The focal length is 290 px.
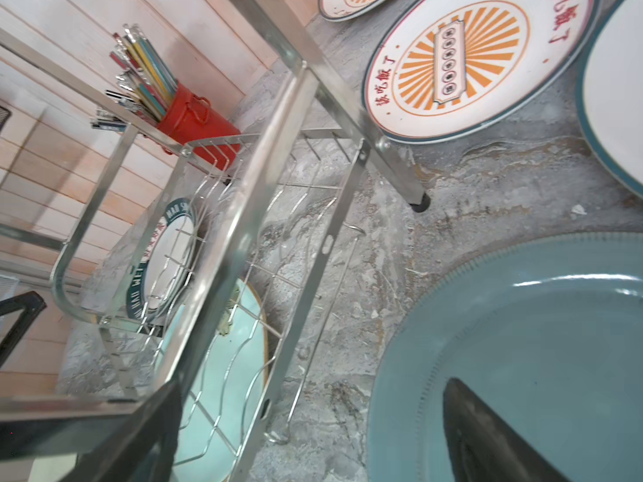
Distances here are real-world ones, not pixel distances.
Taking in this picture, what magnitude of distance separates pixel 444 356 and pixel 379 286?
2.85 inches

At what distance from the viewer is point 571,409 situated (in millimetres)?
147

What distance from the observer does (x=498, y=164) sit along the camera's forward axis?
0.702ft

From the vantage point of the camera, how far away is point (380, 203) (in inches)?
10.42

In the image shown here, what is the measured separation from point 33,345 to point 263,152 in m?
0.917

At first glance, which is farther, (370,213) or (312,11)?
(312,11)

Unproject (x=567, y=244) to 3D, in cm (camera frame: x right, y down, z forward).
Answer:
(12.8, 0.1, 15.7)

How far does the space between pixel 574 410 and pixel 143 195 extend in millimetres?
755

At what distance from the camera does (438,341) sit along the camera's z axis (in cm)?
18.2

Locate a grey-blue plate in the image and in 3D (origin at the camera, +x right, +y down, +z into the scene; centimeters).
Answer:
(591, 357), at (13.1, 5.3, 14.8)

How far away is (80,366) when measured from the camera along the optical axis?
577mm

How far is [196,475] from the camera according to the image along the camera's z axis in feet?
0.889

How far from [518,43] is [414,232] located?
0.161 metres

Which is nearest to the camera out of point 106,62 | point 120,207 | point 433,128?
point 433,128

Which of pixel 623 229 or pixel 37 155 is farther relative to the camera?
pixel 37 155

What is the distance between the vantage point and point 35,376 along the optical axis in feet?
2.180

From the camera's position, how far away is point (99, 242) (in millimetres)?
723

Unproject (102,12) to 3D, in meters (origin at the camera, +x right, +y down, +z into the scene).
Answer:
(-0.330, -0.324, 0.414)
